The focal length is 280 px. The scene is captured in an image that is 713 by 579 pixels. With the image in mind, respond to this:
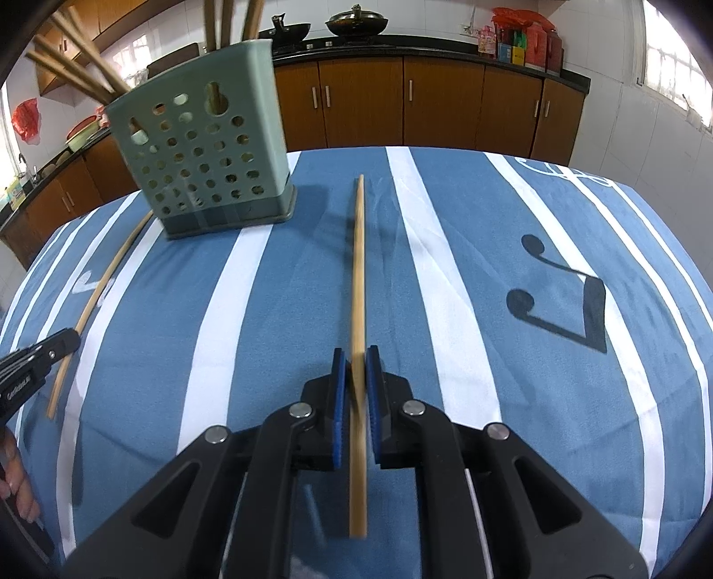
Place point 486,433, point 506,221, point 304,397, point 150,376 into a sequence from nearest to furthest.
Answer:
point 486,433 → point 304,397 → point 150,376 → point 506,221

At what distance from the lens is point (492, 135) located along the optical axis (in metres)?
1.166

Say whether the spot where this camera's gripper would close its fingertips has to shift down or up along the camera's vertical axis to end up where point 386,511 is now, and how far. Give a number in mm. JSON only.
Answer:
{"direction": "down", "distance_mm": 54}

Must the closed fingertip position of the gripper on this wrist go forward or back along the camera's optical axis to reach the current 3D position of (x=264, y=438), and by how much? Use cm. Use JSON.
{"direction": "back", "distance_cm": 6.5}

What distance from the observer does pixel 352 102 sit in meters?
1.040

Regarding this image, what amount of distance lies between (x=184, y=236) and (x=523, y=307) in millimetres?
271

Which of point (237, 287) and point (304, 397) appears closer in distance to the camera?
point (304, 397)

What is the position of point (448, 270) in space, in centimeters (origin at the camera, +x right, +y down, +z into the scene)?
(6.0, -1.3, 16.7)

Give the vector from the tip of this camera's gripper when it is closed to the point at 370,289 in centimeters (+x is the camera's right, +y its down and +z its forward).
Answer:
(0.8, -3.7, 3.1)

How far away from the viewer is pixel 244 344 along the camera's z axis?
5.48 inches

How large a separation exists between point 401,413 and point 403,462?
0.015 m

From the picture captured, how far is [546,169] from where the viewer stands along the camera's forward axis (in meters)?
0.284

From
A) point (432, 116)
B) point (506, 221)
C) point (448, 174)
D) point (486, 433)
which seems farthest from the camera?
point (432, 116)

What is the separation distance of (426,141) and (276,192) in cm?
129.7

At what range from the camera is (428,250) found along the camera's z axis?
180mm

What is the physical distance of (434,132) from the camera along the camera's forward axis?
1170 mm

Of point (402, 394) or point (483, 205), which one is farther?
point (483, 205)

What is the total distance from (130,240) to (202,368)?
204 mm

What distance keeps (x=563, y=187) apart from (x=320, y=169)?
0.299m

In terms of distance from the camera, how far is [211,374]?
128 mm

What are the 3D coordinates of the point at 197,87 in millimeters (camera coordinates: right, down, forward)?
(-99, -127, 113)

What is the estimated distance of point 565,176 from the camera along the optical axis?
27.5 centimetres

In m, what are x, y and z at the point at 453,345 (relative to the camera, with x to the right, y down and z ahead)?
(0.051, 0.028, 0.133)

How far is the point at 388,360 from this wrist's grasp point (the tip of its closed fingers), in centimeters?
1.5

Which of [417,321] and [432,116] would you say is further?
[432,116]

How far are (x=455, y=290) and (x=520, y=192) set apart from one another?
0.566ft

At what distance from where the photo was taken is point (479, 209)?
211mm
